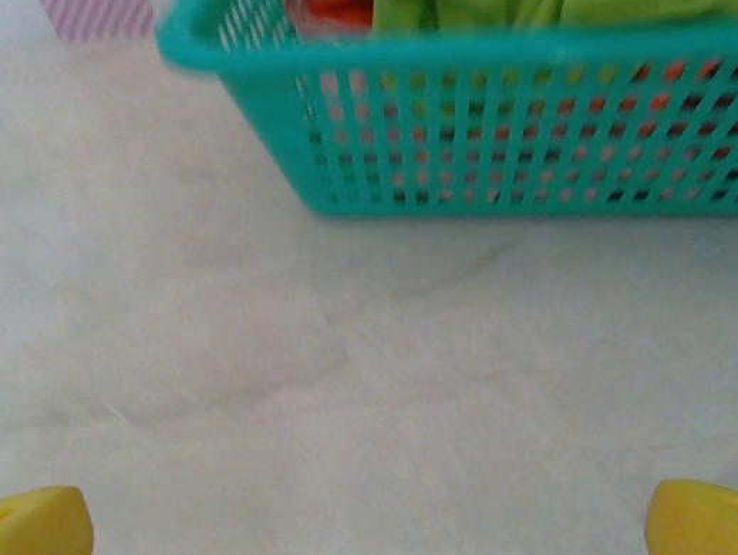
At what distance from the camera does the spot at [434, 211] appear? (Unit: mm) 266 millimeters
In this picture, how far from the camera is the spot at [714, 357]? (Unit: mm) 215 millimeters
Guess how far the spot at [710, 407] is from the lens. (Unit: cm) 20.1 centimeters
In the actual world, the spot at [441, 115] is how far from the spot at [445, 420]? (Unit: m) 0.113 meters
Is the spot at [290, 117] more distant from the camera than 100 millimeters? yep
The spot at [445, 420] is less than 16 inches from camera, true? yep
